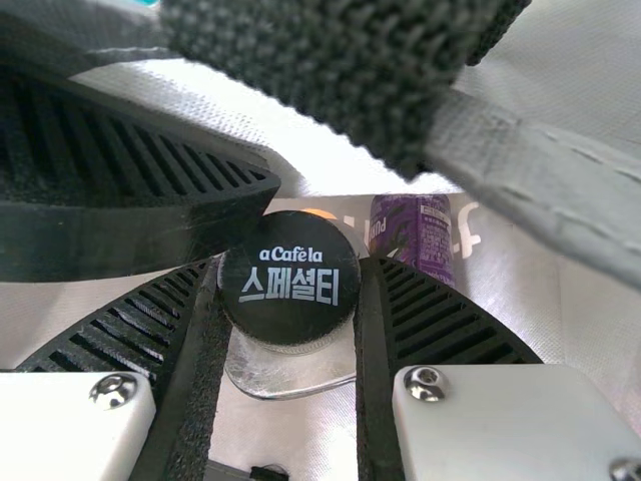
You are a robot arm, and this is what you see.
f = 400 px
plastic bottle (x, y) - x=289, y=311
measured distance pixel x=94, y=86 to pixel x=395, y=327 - 8.4 cm.
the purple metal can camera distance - 23.9 cm.
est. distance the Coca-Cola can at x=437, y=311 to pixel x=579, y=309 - Coca-Cola can not visible.
